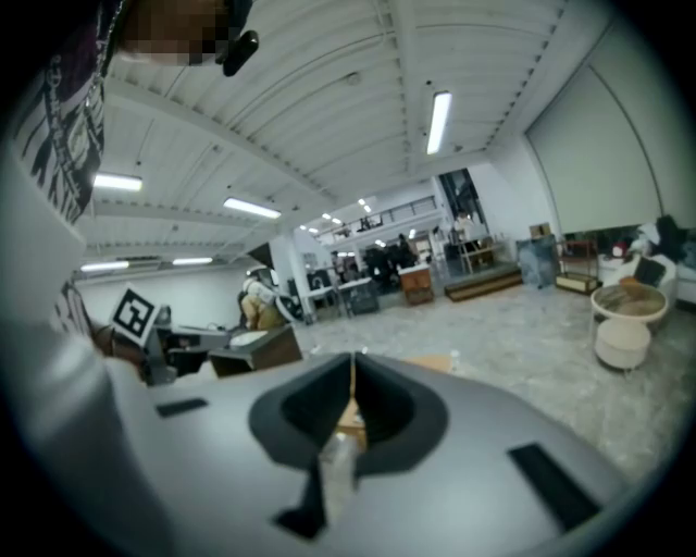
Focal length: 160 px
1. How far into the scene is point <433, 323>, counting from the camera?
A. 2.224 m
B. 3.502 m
A.
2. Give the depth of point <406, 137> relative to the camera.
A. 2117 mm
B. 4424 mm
A.
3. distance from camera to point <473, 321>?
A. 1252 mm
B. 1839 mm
B.
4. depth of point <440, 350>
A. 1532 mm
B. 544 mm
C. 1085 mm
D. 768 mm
A.
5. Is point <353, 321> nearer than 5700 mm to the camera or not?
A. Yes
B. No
A.
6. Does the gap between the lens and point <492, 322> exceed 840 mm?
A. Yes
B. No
A.
